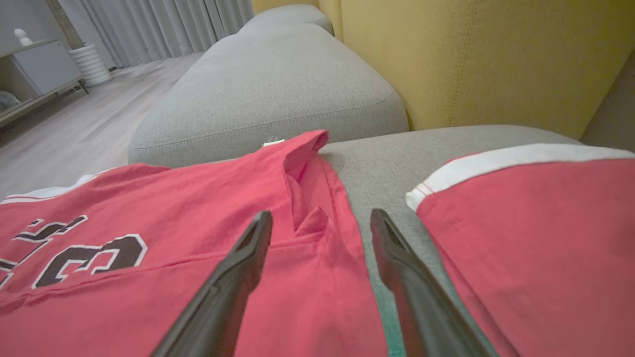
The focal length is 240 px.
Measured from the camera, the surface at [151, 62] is 117.5 inches away.
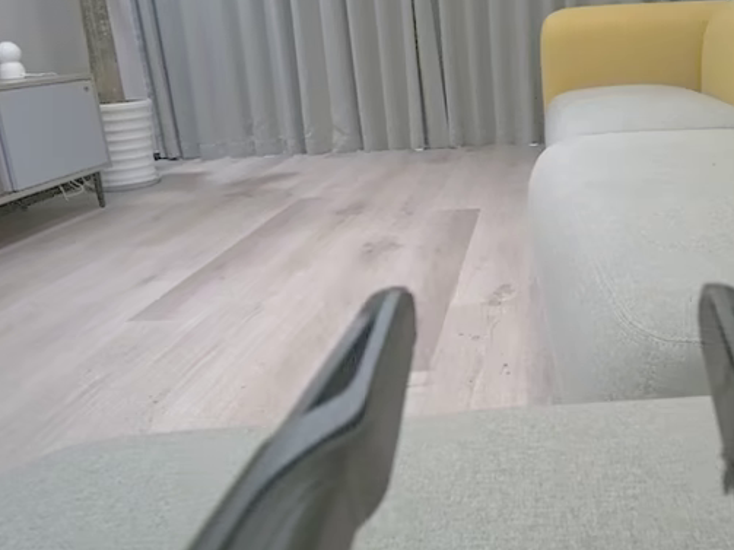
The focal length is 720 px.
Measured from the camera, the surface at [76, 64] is 133.5 inches away.
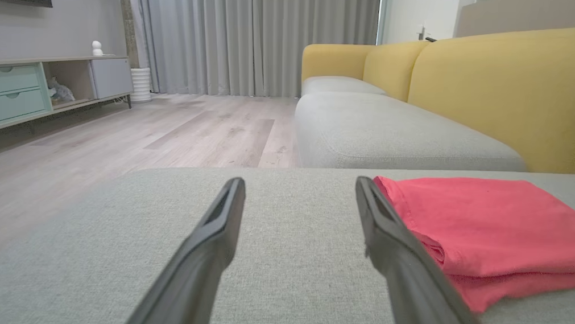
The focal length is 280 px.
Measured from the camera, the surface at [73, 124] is 84.6 inches away.
